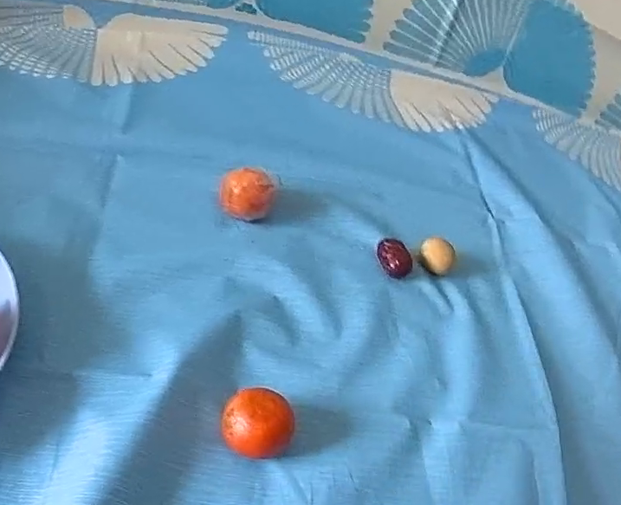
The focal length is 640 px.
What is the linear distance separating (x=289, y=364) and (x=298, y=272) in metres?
0.077

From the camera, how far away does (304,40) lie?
2.207 feet

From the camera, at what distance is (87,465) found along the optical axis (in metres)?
0.286

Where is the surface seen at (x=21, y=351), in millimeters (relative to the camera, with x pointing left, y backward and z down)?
(159, -330, 52)

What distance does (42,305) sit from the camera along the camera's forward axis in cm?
36.0

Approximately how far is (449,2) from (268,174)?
367 millimetres

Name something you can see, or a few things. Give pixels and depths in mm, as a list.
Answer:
- pale round fruit (437,255): 463 mm
- dark date (394,257): 449 mm
- cloth (518,450): 367 mm

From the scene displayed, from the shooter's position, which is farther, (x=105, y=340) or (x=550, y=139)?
(x=550, y=139)

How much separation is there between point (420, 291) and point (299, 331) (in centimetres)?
10.3

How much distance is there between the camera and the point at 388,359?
0.397 meters

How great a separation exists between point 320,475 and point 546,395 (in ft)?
0.573

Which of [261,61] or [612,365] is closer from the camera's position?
[612,365]

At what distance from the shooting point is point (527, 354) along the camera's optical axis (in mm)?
431

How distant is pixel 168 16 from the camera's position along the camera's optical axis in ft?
2.110

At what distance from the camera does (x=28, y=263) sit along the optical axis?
383 mm

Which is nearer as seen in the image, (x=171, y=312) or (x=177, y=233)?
(x=171, y=312)

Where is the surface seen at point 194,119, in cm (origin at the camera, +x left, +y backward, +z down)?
(9.4, -53.7, -11.4)

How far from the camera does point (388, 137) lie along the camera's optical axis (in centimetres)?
58.7
